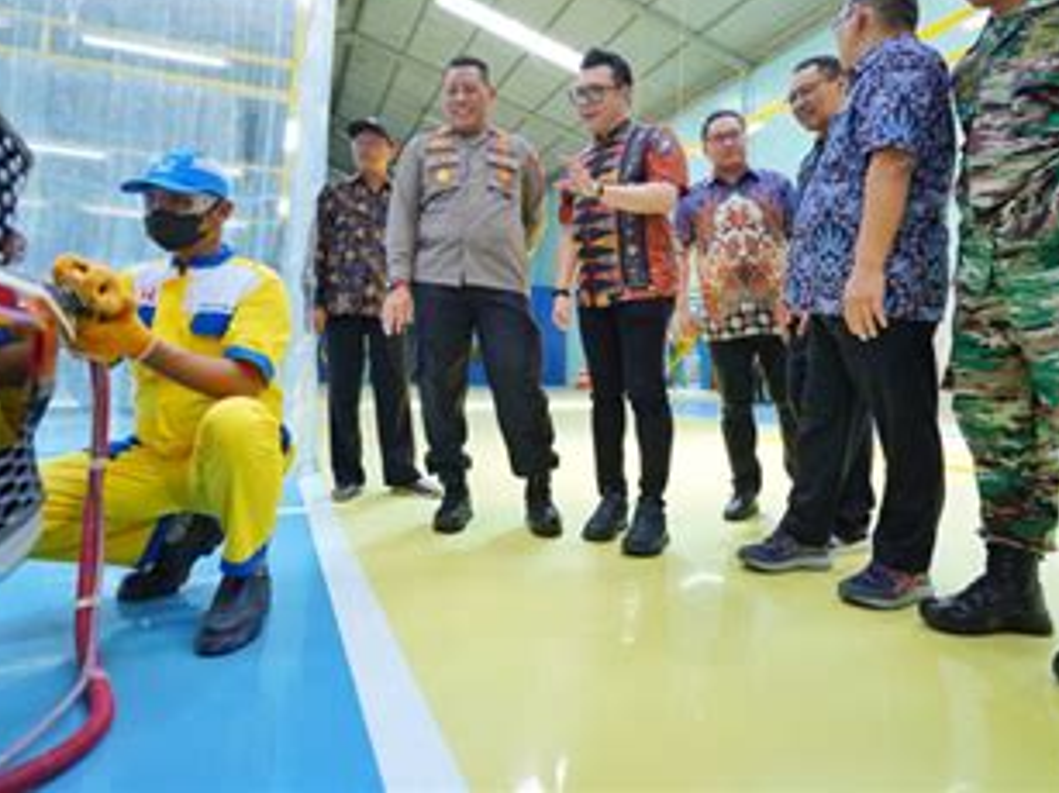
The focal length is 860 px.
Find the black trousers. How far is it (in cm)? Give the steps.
Pixel: (898, 429)
Edges: (839, 318), (881, 563)
Apparent size = sqrt((881 - 839)**2 + (563 - 318)**2) = 249 px
Actual size ~ 62.4 cm
Distance = focal length * actual size / apparent size = 860 * 62.4 / 249 = 215.5 cm
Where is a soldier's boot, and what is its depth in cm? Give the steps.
Pixel: (995, 598)
Edges: (926, 622), (1040, 584)
Apparent size = sqrt((1040 - 926)**2 + (622 - 584)**2) = 120 px
Actual size ~ 27.3 cm
Distance = focal length * actual size / apparent size = 860 * 27.3 / 120 = 195.7 cm
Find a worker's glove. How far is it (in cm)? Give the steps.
Pixel: (101, 312)
Edges: (63, 256), (136, 360)
Apparent size = sqrt((136 - 63)**2 + (360 - 256)**2) = 127 px
Actual size ~ 22.7 cm
Distance = focal length * actual size / apparent size = 860 * 22.7 / 127 = 153.7 cm
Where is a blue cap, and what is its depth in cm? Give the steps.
Pixel: (181, 177)
Edges: (122, 184), (225, 177)
Apparent size = sqrt((225 - 122)**2 + (184 - 177)**2) = 103 px
Actual size ~ 23.6 cm
Distance = focal length * actual size / apparent size = 860 * 23.6 / 103 = 197.0 cm
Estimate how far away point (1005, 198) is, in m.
1.857
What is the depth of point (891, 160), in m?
2.032
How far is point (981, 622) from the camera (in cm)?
194.7
